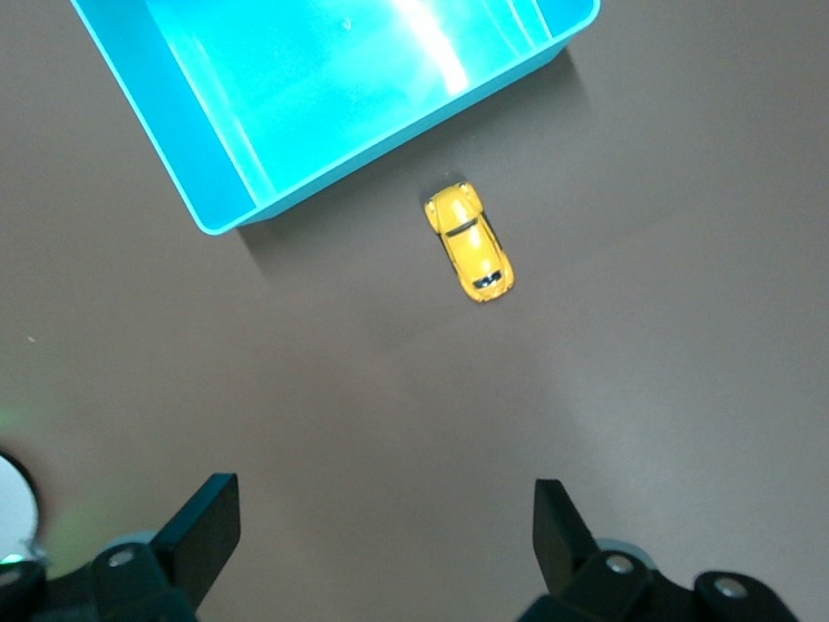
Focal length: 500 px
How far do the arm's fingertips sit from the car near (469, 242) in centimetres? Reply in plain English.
About 29.4 cm from the car near (469, 242).
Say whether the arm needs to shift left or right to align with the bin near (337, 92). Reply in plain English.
Going by the photo, left.
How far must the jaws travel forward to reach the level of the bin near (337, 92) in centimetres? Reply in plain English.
Close to 30.1 cm.
